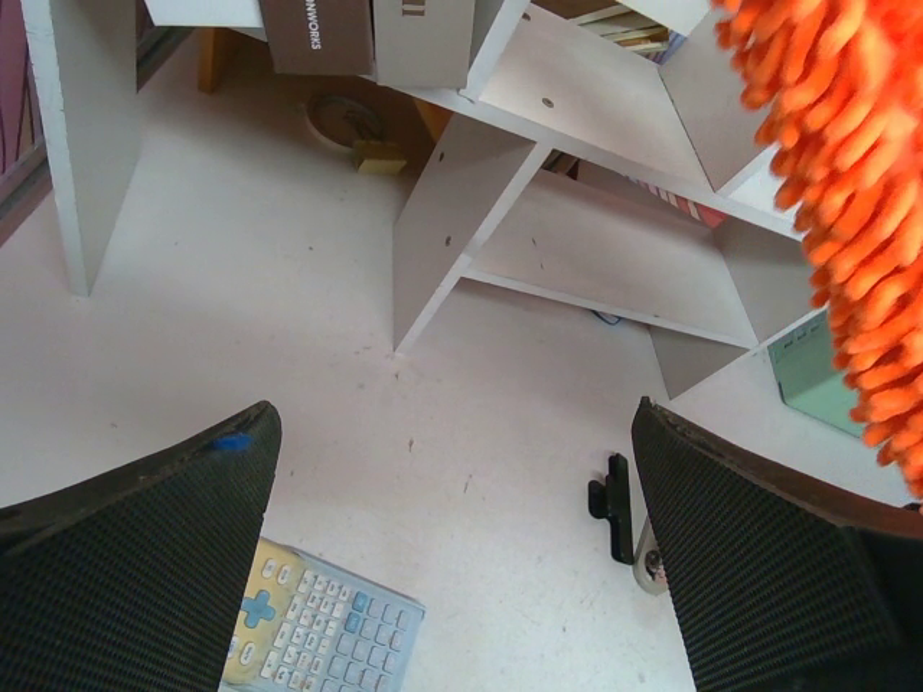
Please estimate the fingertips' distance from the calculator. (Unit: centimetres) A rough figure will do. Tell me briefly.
About 26 centimetres.
